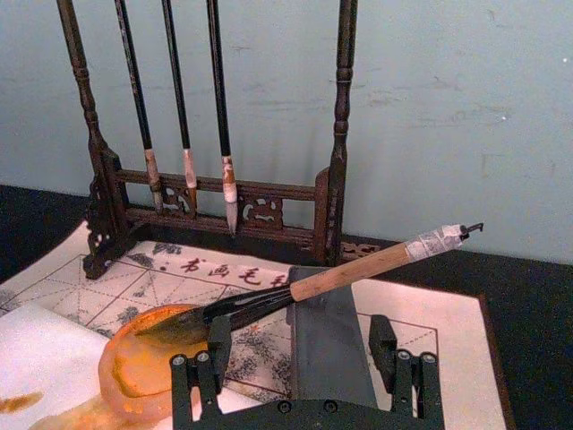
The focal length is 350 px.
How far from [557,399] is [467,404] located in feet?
0.214

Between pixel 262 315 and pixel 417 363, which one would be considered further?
pixel 262 315

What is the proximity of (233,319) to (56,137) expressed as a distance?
49.4cm

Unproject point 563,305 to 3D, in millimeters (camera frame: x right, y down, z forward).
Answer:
(262, 84, 328)

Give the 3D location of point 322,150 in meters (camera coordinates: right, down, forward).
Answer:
(0.046, -0.077, 0.423)

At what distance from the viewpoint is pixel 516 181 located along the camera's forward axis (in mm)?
368

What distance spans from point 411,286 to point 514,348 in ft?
0.323

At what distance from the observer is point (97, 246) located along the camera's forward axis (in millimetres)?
379

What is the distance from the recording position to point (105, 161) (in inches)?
14.39

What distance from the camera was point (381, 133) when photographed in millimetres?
391

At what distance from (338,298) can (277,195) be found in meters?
0.121

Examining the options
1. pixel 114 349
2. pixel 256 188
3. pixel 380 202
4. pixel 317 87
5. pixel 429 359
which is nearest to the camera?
pixel 429 359

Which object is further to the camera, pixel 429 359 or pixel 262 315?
pixel 262 315

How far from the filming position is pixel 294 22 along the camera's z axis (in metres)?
0.368

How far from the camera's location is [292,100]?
407 mm

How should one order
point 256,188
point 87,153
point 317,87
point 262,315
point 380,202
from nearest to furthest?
point 262,315 < point 256,188 < point 317,87 < point 380,202 < point 87,153

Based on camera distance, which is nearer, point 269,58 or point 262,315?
point 262,315

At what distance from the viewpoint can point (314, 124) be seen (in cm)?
41.1

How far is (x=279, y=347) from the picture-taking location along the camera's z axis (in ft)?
0.965

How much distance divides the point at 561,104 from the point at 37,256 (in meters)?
0.590

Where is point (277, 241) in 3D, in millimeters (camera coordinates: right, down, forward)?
(-8, 32, 429)

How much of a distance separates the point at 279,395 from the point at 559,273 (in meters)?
0.323

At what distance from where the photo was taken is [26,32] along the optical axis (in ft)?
1.587
